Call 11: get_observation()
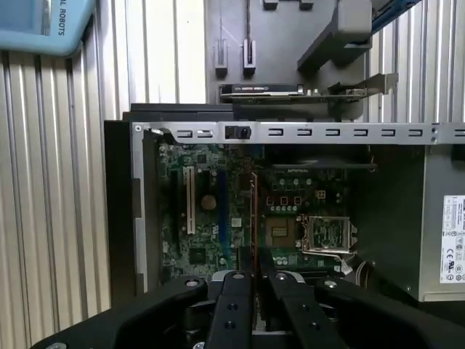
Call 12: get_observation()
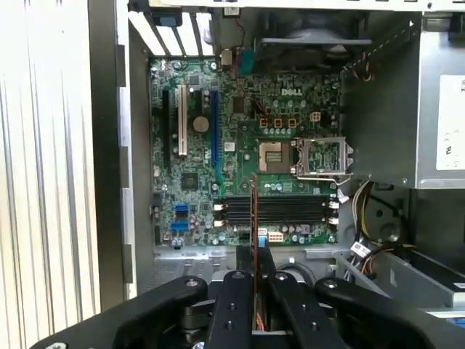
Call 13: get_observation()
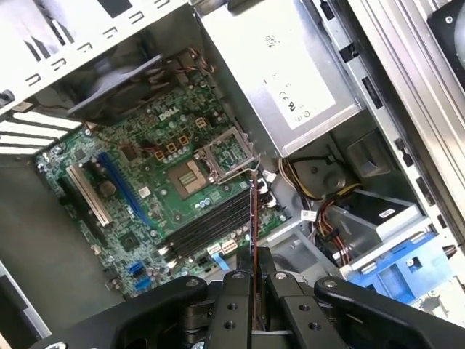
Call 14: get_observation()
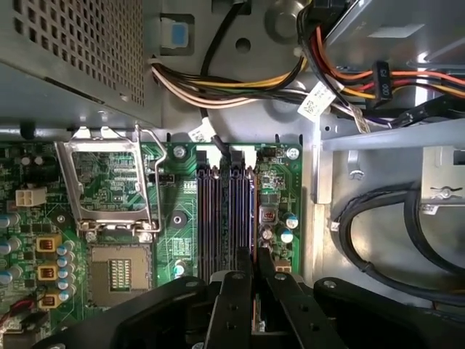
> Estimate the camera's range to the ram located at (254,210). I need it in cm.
17.4 cm
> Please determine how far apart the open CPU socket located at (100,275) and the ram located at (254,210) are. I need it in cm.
10.9 cm
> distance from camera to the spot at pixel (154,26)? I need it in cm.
17.5 cm
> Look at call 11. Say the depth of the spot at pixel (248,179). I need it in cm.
38.0 cm
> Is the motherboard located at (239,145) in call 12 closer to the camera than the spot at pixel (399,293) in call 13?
no
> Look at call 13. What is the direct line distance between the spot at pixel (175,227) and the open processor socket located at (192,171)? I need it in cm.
7.9 cm
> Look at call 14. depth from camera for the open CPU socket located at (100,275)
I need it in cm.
18.6 cm
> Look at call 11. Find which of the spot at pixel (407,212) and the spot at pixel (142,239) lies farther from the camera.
the spot at pixel (407,212)
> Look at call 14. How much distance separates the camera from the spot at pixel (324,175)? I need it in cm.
19.2 cm
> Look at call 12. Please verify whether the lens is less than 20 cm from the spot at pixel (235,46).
no
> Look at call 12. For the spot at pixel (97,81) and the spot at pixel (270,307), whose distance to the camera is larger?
the spot at pixel (97,81)
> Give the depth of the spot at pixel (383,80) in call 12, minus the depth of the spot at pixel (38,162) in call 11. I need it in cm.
-8.9 cm
